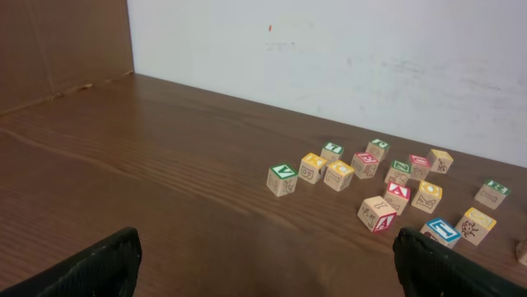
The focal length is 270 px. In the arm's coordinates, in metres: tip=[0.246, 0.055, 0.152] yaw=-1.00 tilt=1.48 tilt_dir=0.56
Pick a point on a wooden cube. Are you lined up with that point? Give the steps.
Wooden cube: at (474, 226)
Spot straight below the gripper: below the image
Error right in the image ≈ 0.286 m
Error up in the image ≈ 0.170 m
Image right, in the arm's axes = (cos(yaw), sin(yaw)) = (cos(-1.00), sin(-1.00)) = (0.540, -0.841)
Image up, in the arm's axes = (-sin(yaw), cos(yaw)) = (0.841, 0.540)
Move = error right × image right + error up × image up = 0.286 × (0.540, -0.841) + 0.170 × (0.841, 0.540) = (0.297, -0.149) m
Goal = tip + move = (0.246, 0.055) + (0.297, -0.149) = (0.543, -0.094) m
Distance to move = √(0.297² + (-0.149)²) = 0.332 m
Lined up (within 0.02 m)? 0.332 ≥ 0.02, so no
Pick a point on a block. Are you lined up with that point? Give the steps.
Block: at (429, 195)
Spot straight below the gripper: below the image
Error right in the image ≈ 0.250 m
Error up in the image ≈ 0.219 m
Image right, in the arm's axes = (cos(yaw), sin(yaw)) = (cos(-1.00), sin(-1.00)) = (0.540, -0.841)
Image up, in the arm's axes = (-sin(yaw), cos(yaw)) = (0.841, 0.540)
Move = error right × image right + error up × image up = 0.250 × (0.540, -0.841) + 0.219 × (0.841, 0.540) = (0.319, -0.092) m
Goal = tip + move = (0.246, 0.055) + (0.319, -0.092) = (0.565, -0.037) m
Distance to move = √(0.319² + (-0.092)²) = 0.332 m
Lined up (within 0.02 m)? 0.332 ≥ 0.02, so no
